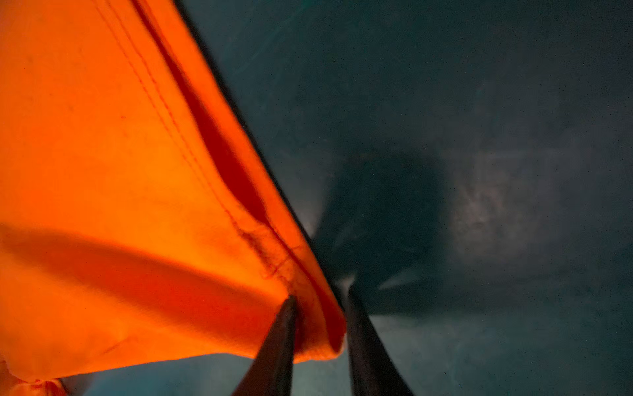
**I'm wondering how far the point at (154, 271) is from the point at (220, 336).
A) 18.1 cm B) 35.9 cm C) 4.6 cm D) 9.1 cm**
C)

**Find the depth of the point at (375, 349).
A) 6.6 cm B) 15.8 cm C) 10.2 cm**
A)

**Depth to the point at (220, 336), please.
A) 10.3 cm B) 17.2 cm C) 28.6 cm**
A)

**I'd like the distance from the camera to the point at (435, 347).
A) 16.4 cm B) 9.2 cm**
B)

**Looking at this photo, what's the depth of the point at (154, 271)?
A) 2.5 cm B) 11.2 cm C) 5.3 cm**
B)

